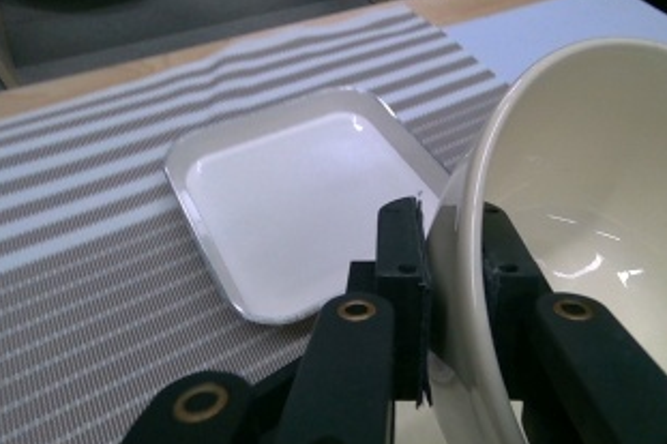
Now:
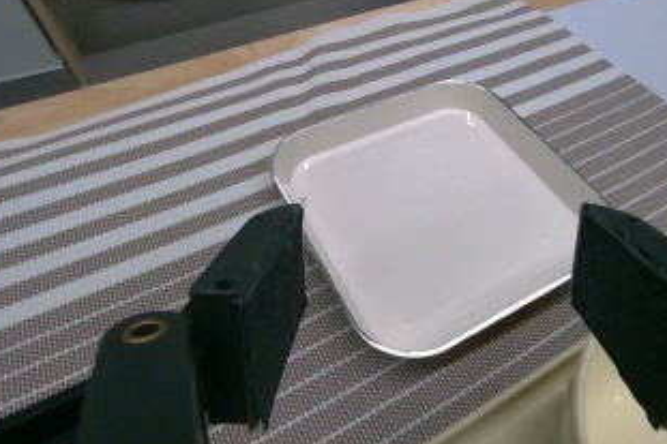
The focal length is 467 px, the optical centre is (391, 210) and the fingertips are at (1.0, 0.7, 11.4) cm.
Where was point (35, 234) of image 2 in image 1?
out of view
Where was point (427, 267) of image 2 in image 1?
[303, 249]
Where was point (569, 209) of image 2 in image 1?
[435, 199]
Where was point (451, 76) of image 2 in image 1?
[347, 84]
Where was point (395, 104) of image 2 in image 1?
[288, 109]
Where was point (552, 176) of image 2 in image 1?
[426, 172]
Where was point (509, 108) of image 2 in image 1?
[391, 113]
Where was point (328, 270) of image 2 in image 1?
[209, 255]
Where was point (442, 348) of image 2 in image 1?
[301, 314]
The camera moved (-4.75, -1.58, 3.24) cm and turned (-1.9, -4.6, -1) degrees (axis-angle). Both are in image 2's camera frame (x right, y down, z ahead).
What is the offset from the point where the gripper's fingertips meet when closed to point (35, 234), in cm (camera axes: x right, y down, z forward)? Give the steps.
Same point in image 1: out of view, so can't triangulate
Estimated depth: about 24.2 cm
Right of the camera: about -18.7 cm
Down from the camera: about 1.3 cm
From the fingertips = (right, down, depth) - fingertips = (-18.7, 1.3, 24.2) - (1.0, 0.7, 11.4) = (-19.7, 0.6, 12.8) cm
Between the fingers? no
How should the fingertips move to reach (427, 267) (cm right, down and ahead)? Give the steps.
Same point in image 1: (303, 249)
Lens distortion: small
Corrected for the turn = (303, 249) rotated by (1.9, 4.6, 1) degrees = (341, 232)
Parallax in x = 341 - 427 = -86 px
Pixels from centre = 341 - 391 = -50 px
Depth = (focal length * move right - pixels from centre * move ahead) / parallax = (467 * (-4.75) - (-50) * 3.24) / (-86) = (-2218.25 - (-162)) / (-86) = -2056.25 / (-86) = 23.9 cm
Right of the camera = (x - centre x) * depth / focal length = (427 - 391) * 23.9 / 467 = 1.8 cm
Down from the camera = (y - centre y) * depth / focal length = (267 - 210) * 23.9 / 467 = 2.9 cm
From the fingertips = (right, down, depth) - fingertips = (1.8, 2.9, 23.9) - (1.0, 0.7, 11.4) = (0.8, 2.2, 12.5) cm
Between the fingers? no
